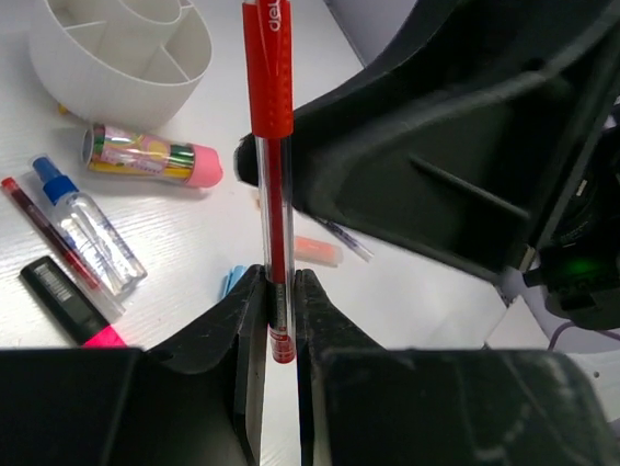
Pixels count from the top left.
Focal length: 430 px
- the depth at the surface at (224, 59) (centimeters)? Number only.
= 56.0
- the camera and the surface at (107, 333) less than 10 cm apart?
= no
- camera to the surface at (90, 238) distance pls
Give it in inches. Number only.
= 13.5
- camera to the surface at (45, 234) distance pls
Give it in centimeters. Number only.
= 33.5
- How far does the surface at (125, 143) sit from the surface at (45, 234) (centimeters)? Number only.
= 10.0
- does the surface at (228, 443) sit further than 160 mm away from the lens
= no
